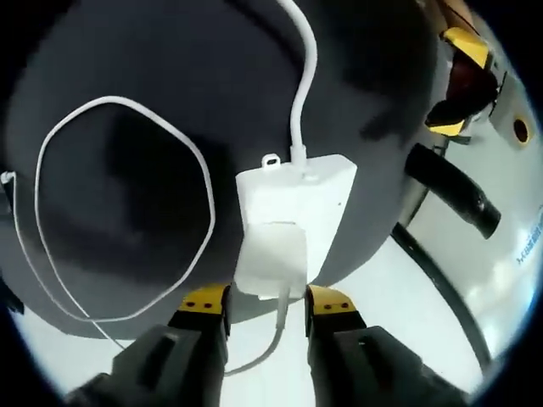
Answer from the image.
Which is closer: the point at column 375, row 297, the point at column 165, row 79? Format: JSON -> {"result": "point at column 165, row 79"}
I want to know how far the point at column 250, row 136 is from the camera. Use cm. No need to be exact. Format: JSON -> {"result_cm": 12}
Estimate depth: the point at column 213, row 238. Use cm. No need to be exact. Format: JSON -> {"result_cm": 16}
